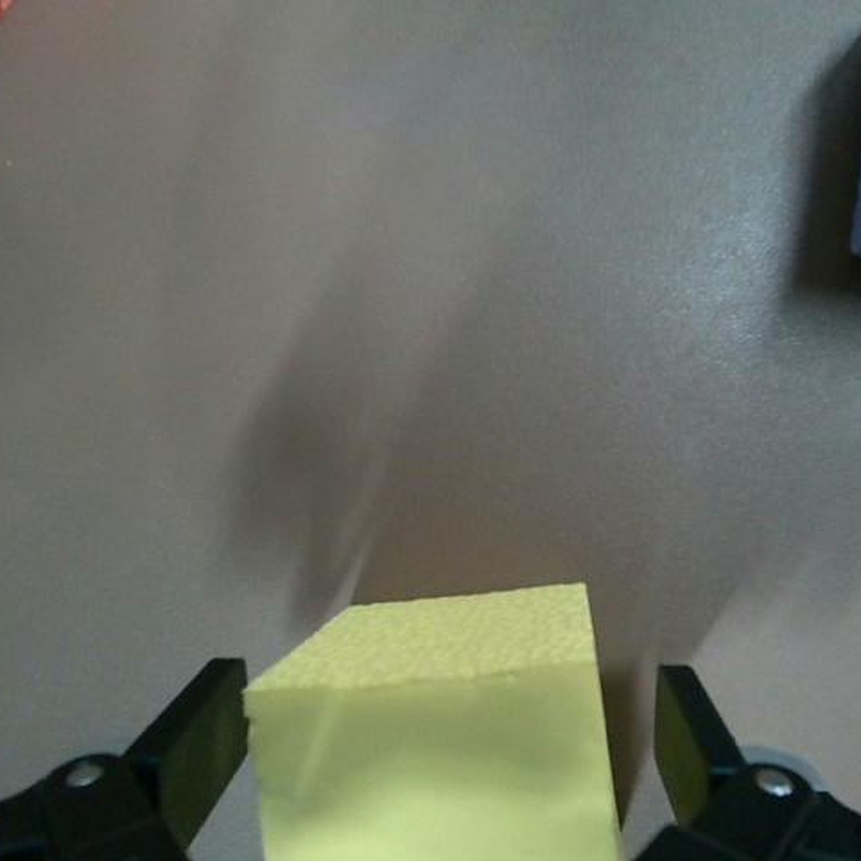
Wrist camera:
the matte yellow block camera depth (m): 0.113
